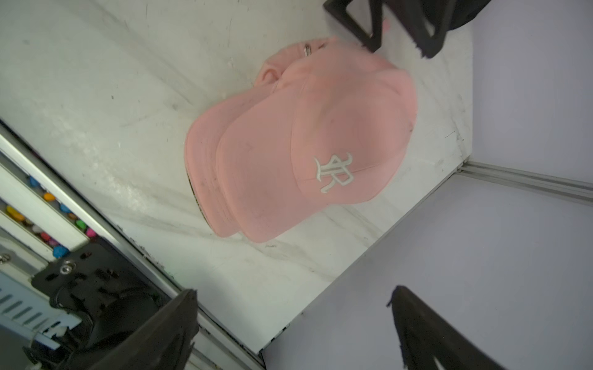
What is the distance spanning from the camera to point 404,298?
86mm

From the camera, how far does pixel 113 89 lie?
0.212m

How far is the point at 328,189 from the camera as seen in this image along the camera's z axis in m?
0.222

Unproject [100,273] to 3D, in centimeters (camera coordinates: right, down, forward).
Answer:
(-23.2, 10.4, 25.0)

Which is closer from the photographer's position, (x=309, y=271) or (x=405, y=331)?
(x=405, y=331)

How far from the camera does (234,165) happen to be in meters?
0.213

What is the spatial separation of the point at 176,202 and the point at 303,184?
16.8 centimetres

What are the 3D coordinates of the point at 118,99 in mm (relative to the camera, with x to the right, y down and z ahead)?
(-182, -79, 216)

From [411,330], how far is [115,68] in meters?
0.306

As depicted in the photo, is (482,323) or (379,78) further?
(482,323)

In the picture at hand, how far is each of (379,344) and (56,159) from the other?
0.535 meters

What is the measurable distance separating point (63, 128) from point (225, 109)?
0.156 metres

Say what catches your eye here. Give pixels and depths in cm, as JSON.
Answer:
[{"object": "pink caps", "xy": [301, 137], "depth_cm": 21.5}]

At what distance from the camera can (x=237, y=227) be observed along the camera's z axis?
233 millimetres

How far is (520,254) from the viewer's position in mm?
398

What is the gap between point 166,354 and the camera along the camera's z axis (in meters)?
0.079

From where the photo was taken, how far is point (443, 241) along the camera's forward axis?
0.480 metres

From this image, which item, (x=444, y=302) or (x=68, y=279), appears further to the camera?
(x=444, y=302)
